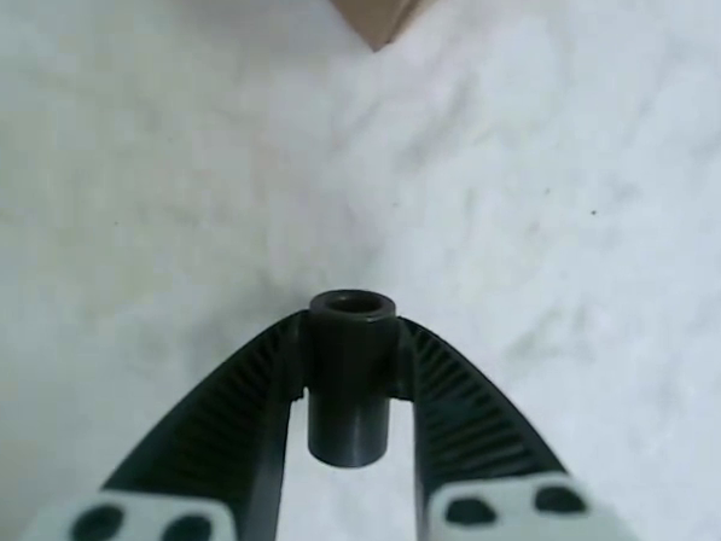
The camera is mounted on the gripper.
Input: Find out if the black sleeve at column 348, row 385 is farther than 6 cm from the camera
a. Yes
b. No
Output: a
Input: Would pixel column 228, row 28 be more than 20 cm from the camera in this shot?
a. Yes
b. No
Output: b
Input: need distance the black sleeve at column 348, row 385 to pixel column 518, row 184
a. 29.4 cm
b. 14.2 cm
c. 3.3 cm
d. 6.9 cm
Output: d
